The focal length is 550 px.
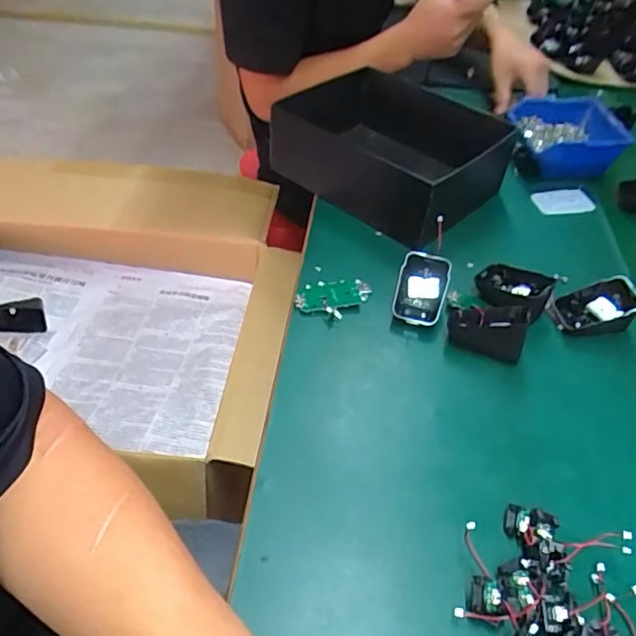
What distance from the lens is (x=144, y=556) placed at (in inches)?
12.37

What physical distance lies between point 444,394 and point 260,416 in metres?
0.217

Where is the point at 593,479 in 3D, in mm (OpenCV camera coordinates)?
(208, 122, 413)

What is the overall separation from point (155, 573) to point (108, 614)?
29 mm

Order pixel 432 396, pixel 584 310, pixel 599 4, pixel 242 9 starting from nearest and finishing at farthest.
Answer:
pixel 432 396, pixel 584 310, pixel 242 9, pixel 599 4

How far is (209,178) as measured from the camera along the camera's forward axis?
935mm

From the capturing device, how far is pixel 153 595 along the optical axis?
0.298 meters

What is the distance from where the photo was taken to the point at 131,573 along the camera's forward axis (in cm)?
30.4

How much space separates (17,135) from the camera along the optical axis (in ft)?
5.769

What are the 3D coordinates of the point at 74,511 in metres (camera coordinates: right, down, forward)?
(-0.144, 0.114, 0.322)

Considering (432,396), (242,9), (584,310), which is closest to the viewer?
(432,396)

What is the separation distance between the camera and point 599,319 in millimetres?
510

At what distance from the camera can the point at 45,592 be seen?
31.4cm

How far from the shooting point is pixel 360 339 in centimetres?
50.2

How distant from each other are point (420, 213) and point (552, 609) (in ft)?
1.214

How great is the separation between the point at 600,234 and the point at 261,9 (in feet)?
1.575

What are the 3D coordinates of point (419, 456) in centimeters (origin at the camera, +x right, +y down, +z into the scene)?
(7.8, 10.7, 42.0)

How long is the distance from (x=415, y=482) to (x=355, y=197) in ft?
1.075

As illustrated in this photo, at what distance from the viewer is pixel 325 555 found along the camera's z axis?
367 millimetres

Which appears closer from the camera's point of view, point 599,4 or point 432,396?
point 432,396

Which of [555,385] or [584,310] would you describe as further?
[584,310]

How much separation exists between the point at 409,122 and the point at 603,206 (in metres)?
0.260

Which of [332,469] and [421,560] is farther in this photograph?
[332,469]
